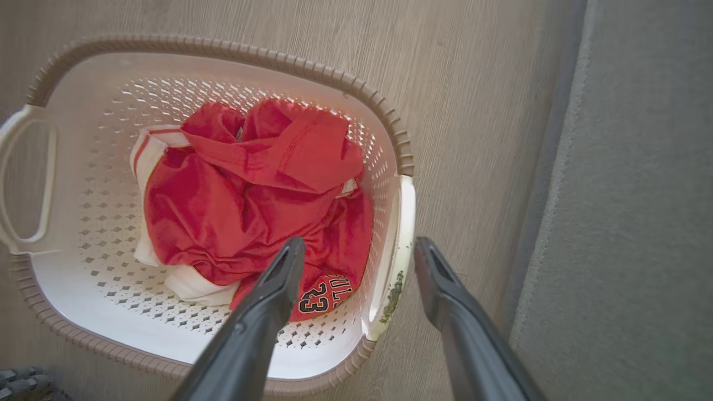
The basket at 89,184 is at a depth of 25 centimeters.
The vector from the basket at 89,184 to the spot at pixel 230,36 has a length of 23 centimeters.
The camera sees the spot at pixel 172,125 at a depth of 26 centimeters.
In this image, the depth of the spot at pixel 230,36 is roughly 34 centimeters.
